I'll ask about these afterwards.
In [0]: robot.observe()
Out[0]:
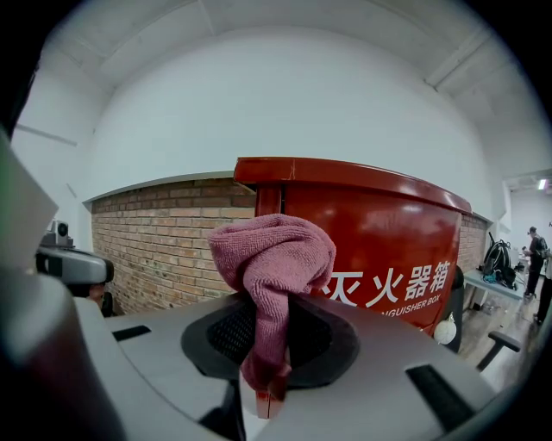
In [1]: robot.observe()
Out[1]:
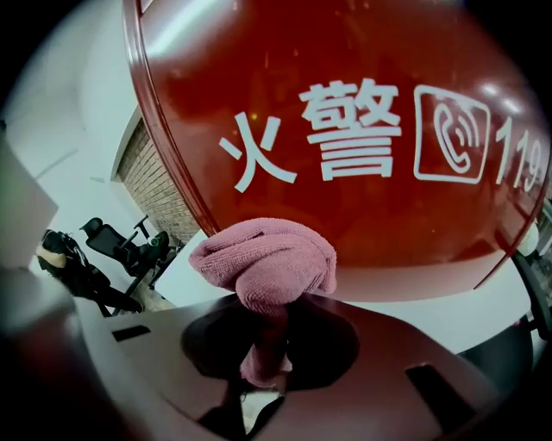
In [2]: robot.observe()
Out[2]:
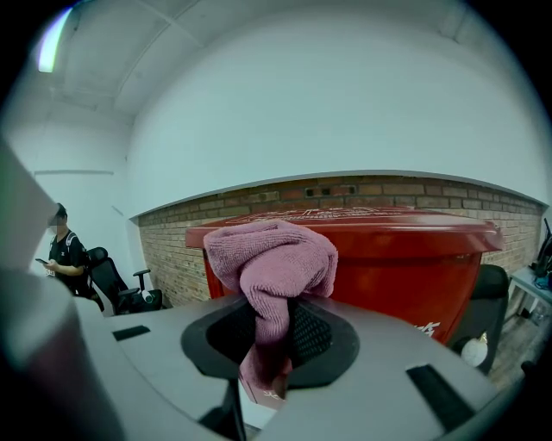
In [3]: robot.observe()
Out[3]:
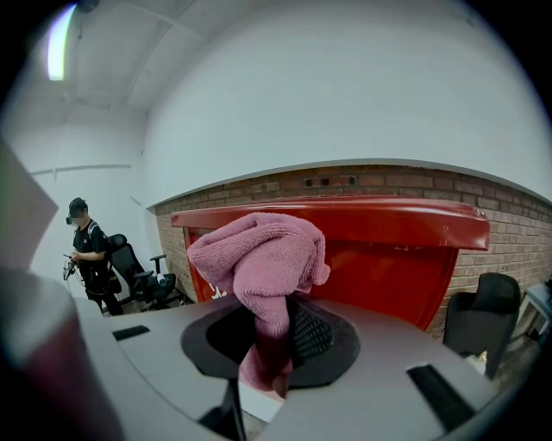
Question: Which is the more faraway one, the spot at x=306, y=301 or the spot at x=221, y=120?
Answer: The spot at x=221, y=120.

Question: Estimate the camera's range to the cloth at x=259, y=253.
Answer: 7.8 centimeters.

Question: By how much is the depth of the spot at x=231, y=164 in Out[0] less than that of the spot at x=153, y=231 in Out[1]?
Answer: 96.4 centimeters.

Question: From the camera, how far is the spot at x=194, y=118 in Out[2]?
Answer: 63.7 centimeters.

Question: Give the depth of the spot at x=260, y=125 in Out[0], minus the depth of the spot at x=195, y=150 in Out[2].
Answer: -14.7 centimeters.

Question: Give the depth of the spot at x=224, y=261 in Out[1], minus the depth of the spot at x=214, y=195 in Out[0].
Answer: -56.9 centimeters.

